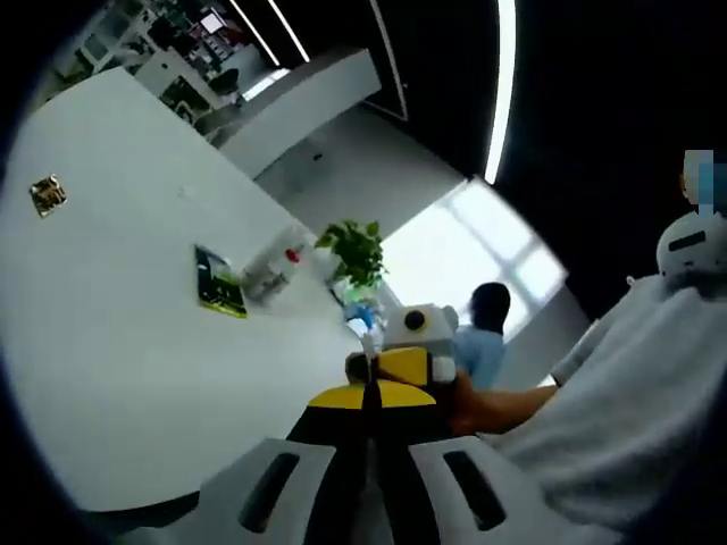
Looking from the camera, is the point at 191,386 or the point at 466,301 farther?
the point at 466,301

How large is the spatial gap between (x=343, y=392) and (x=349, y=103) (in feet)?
10.888

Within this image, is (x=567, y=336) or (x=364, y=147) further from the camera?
(x=364, y=147)

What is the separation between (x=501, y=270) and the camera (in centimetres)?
231.8

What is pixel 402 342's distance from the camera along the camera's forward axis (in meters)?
0.244

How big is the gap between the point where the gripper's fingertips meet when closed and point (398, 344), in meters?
0.129

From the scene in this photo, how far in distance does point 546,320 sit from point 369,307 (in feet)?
6.829

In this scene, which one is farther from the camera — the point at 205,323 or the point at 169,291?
the point at 205,323

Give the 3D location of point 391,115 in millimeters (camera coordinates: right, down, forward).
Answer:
(374, -2494, 3225)

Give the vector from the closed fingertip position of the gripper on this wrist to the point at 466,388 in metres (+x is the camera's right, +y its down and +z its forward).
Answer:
(0.108, 0.075, 0.098)

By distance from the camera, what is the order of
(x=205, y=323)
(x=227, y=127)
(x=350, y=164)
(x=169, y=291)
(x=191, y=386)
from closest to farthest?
(x=191, y=386), (x=169, y=291), (x=205, y=323), (x=227, y=127), (x=350, y=164)

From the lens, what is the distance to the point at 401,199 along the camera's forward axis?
2777 millimetres

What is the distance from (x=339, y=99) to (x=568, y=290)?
3.566m

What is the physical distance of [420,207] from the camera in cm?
270.1

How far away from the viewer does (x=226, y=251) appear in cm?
49.0

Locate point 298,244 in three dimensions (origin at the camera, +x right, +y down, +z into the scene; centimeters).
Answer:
(-14.5, -5.8, 48.7)

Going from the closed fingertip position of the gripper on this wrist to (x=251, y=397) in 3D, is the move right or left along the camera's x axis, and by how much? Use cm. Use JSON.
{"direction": "left", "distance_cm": 16.5}

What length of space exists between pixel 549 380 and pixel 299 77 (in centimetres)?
442.0

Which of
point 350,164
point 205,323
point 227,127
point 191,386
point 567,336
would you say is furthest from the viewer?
point 350,164

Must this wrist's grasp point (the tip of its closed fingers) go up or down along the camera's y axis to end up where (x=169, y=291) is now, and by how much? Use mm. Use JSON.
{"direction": "up", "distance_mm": 23}

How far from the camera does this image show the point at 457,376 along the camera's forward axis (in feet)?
0.711

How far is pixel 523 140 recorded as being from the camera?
1.898 m

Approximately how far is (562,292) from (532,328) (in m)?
0.598

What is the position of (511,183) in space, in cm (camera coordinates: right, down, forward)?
(184.7, -114.3, 254.0)

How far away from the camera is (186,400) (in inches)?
7.29

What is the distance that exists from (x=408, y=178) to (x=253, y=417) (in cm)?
299.1

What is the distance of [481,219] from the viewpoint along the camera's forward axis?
2.511m
